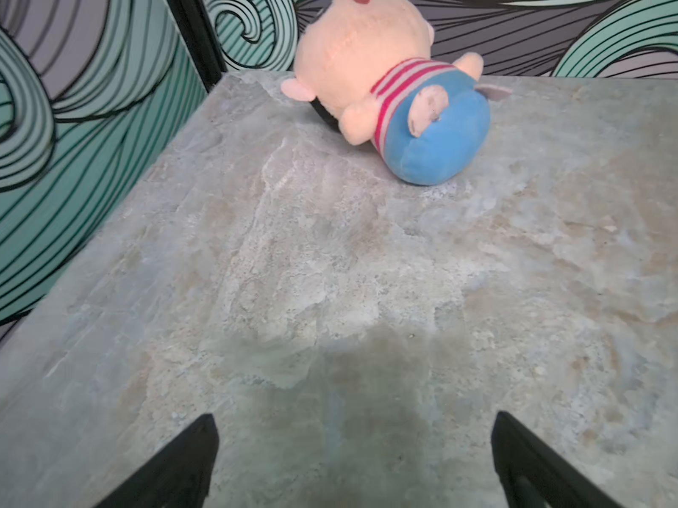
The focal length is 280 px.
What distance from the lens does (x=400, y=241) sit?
0.20 metres

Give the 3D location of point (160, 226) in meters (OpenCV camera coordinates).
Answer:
(-0.142, -0.020, 0.238)

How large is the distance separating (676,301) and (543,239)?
0.08 meters

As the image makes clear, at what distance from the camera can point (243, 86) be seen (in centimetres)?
35.8

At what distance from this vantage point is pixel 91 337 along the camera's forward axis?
18.9cm

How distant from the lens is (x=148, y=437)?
151 millimetres

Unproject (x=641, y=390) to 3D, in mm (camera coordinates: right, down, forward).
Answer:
(156, 66, 136)

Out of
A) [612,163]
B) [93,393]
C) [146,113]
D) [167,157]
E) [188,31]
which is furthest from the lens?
[188,31]

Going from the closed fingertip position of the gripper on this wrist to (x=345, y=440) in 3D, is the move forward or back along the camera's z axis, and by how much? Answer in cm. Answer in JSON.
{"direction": "forward", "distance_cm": 4.7}

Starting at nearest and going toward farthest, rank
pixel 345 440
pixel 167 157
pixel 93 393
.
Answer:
pixel 345 440
pixel 93 393
pixel 167 157

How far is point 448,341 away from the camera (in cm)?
16.1

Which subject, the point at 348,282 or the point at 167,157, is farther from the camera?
the point at 167,157

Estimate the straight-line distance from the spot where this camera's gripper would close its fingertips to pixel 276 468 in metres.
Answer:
0.07

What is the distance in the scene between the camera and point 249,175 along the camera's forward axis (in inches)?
10.35

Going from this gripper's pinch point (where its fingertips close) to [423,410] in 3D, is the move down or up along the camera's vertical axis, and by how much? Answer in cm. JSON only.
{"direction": "down", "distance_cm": 2.3}

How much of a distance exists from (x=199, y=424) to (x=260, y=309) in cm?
10.1

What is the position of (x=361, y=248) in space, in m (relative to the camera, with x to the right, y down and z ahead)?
(0.017, -0.003, 0.205)

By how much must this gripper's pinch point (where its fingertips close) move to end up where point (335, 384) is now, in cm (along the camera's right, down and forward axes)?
(-0.6, 1.4, 6.3)

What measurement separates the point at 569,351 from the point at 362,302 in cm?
12.0

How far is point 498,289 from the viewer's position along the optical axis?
6.93 inches

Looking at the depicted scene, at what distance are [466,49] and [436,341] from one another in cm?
35.6

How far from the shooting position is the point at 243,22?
1.261ft

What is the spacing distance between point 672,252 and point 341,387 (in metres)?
0.23

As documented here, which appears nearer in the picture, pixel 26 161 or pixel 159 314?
pixel 159 314

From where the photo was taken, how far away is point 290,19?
369mm

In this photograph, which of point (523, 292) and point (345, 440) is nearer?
point (345, 440)

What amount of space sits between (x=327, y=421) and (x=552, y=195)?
22.4cm
